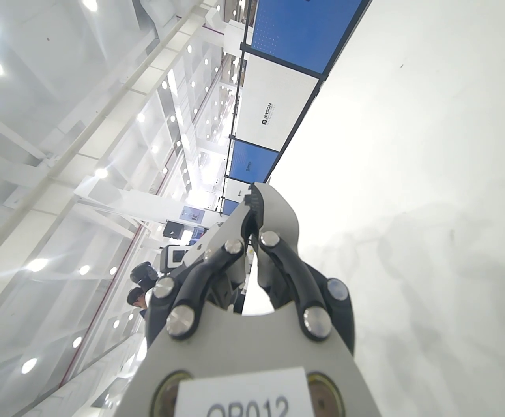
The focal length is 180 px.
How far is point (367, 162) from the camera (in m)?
0.191
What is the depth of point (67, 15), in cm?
316.1
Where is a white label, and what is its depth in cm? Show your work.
Position in the image: (270, 393)
Edges: (178, 392), (308, 392)
Apparent span = 308 - 178 = 130 px
Real span ~ 3.5 cm
Depth = focal length * real span / apparent span = 180 * 3.5 / 130 = 4.8 cm
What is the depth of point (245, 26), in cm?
181.3
